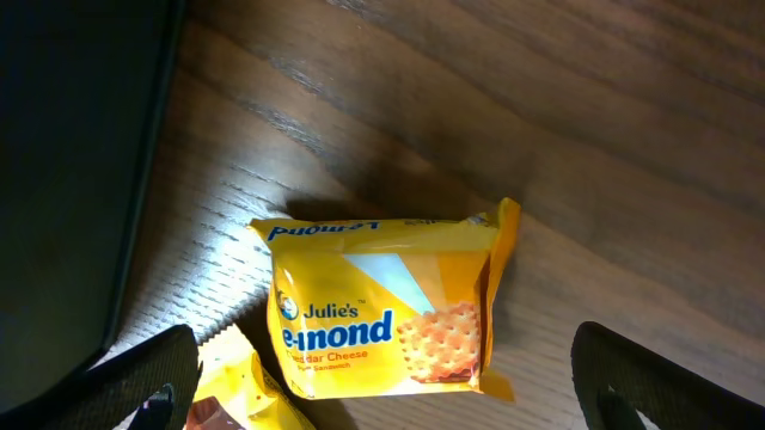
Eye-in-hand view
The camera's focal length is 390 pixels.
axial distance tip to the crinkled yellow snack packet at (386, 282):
1.4 cm.
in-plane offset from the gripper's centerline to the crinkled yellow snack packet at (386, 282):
0.2 cm to the right, then 1.2 cm up.
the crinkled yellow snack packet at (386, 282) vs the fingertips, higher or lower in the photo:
Higher.
